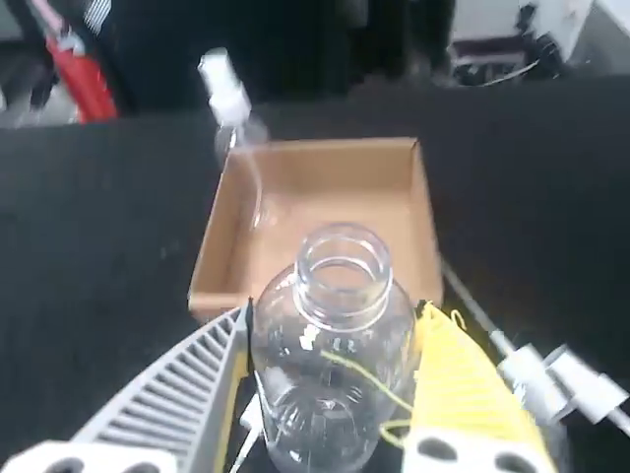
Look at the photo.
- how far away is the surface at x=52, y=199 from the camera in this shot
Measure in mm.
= 436
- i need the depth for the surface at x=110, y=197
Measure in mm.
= 427
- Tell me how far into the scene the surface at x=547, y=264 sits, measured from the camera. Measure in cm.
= 32.9
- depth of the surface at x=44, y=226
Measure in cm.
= 41.5
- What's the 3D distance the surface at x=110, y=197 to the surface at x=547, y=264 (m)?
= 0.380
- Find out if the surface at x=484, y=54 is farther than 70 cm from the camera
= Yes.
